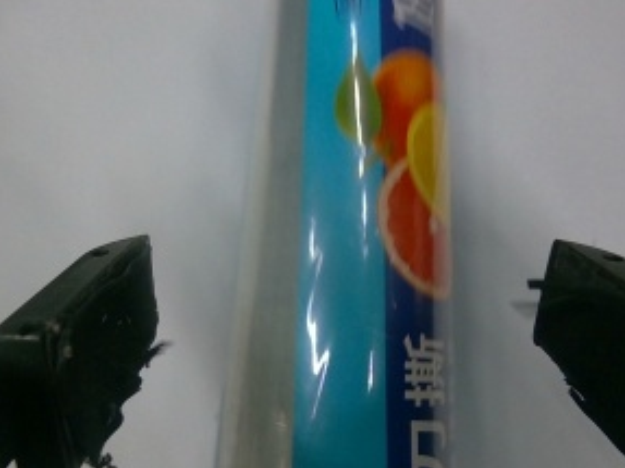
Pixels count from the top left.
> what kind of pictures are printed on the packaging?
it has pictures of fruit, including a cut citrus with red flesh.
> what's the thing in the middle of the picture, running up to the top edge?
a roll in a printed wrapper, maybe cling film
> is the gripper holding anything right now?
no, its jaws are open with nothing held between them.
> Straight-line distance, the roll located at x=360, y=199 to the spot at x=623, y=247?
Just about 0.121 metres.
